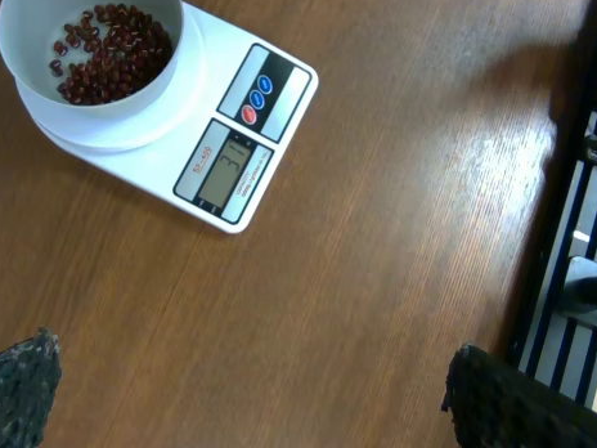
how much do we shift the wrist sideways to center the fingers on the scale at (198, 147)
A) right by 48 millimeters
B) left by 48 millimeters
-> B)
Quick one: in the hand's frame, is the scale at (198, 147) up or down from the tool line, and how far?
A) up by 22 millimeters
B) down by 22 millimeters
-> B)
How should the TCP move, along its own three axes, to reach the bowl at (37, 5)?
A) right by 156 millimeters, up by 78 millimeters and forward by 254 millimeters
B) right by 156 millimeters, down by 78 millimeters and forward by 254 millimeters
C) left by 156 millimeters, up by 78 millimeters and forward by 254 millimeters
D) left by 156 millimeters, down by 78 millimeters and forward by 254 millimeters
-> C)
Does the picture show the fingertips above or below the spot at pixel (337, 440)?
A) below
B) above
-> B)
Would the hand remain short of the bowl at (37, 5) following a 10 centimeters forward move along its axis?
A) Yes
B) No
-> A)
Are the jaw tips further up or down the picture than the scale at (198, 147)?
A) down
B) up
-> A)
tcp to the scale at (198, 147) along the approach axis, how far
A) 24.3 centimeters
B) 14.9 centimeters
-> A)
